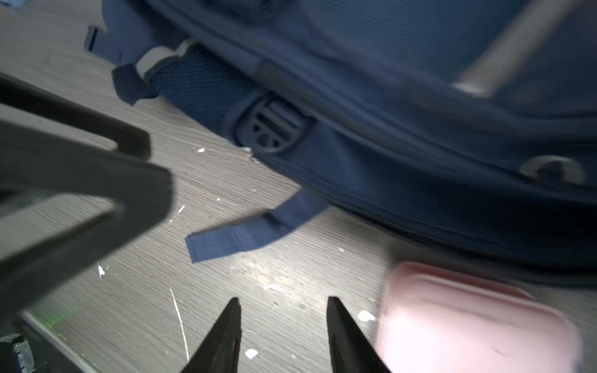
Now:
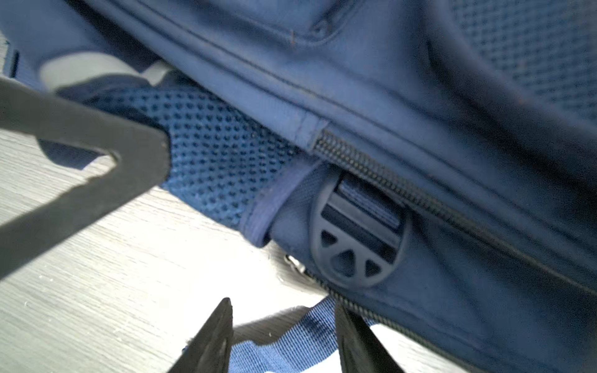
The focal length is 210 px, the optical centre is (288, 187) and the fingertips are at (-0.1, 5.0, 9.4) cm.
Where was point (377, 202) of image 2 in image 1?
[291, 114]
